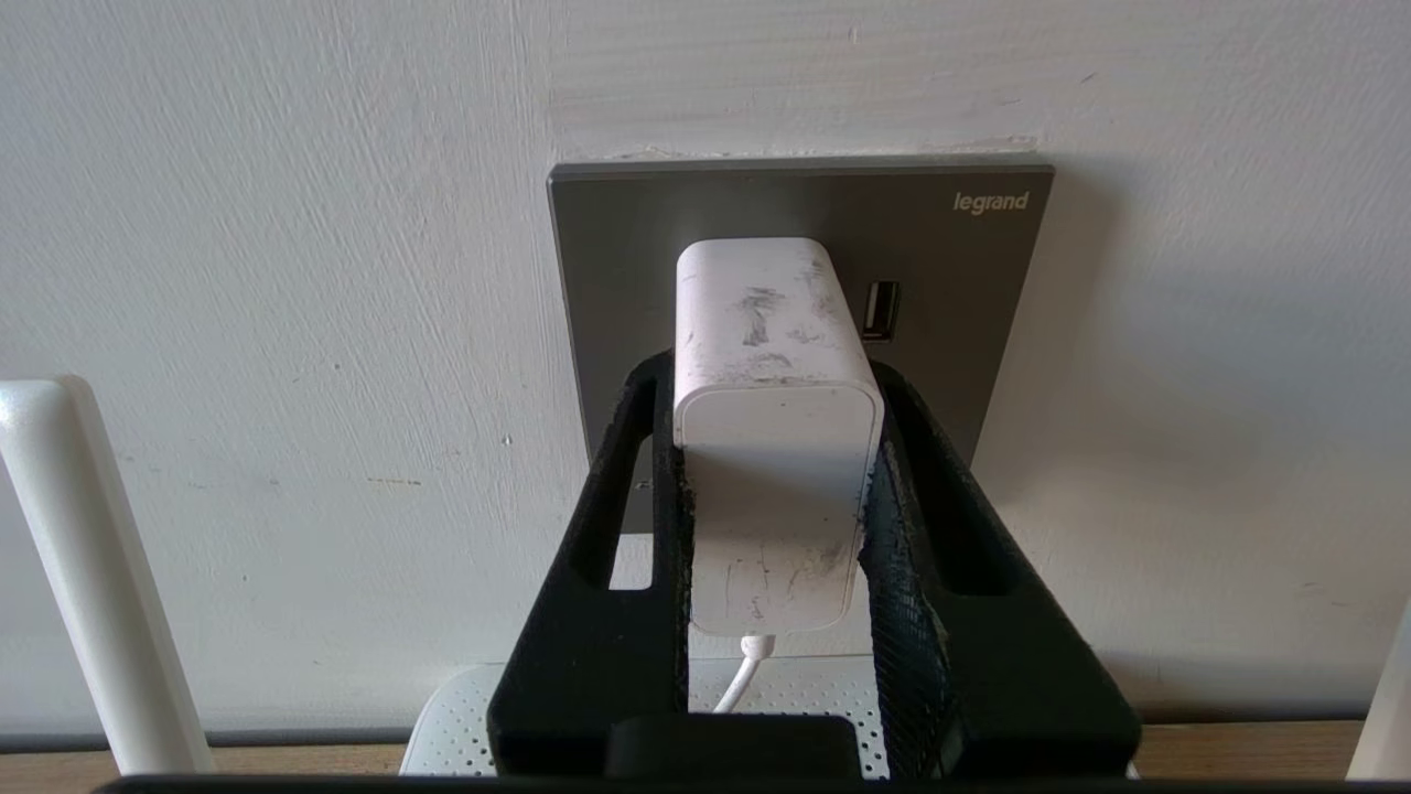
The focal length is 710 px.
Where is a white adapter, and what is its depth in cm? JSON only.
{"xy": [772, 442], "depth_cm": 10.4}
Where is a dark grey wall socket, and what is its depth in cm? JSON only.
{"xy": [948, 253], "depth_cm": 13.7}
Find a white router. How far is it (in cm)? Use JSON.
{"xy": [772, 694], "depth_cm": 21.0}
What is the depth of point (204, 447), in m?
0.178
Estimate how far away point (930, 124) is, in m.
0.134
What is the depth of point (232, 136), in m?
0.134
